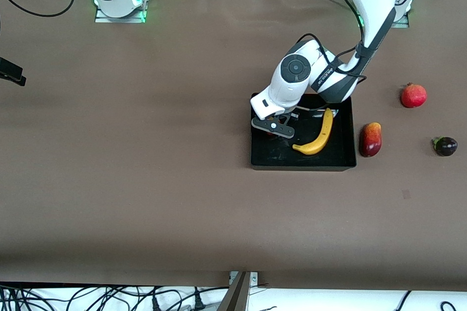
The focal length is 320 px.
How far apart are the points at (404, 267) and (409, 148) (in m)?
0.378
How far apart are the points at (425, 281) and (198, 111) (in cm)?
89.1
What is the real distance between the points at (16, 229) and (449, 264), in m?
1.334
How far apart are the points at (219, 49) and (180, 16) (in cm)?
21.8
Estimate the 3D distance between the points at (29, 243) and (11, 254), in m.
0.055
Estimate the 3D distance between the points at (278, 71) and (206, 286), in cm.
65.7
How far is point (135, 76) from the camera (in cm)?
118.4
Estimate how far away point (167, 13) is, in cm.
127.6
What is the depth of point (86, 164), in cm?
107.7
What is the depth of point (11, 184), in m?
1.058
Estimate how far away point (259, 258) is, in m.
0.974
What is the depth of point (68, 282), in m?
0.965
